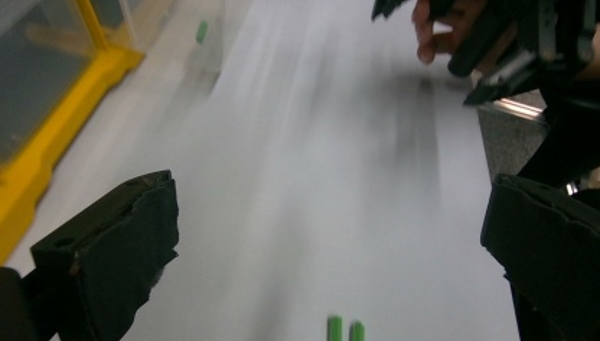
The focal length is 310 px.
What is the depth value of point [28, 268]?
A: 38.4cm B: 17.9cm
B
Point [557, 136] is how far from point [553, 179]?
A: 6.7cm B: 3.8cm
A
Please report the distance between the lens and point [250, 302].
A: 38.5cm B: 27.1cm C: 19.1cm D: 13.4cm
C
What is the distance between the camera and point [305, 253]?
A: 9.8cm B: 21.3cm C: 14.4cm
B
